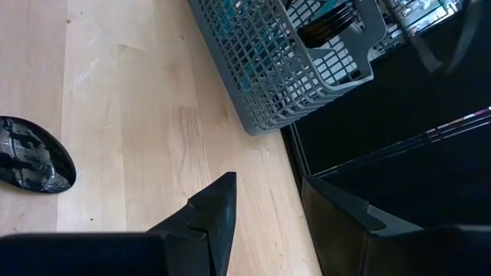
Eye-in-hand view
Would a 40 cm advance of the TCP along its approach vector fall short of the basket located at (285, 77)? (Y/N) N
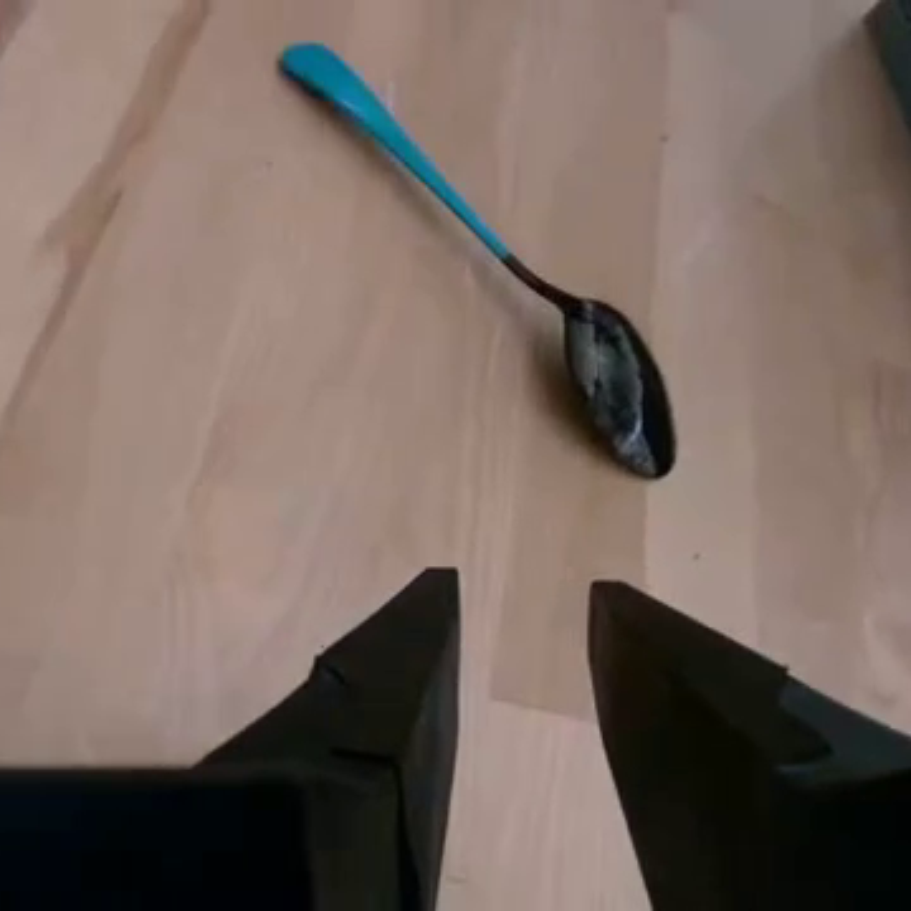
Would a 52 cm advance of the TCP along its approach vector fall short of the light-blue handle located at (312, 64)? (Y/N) N
